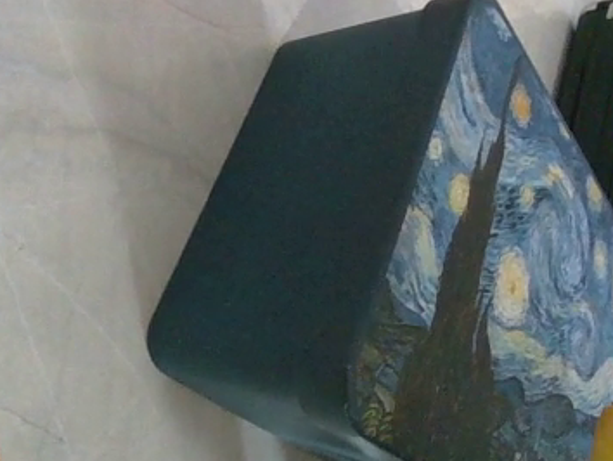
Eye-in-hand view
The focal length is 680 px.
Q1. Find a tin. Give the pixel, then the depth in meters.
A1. 437,292, 0.169 m

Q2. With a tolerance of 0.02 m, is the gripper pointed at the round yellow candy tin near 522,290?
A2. no round yellow candy tin in view

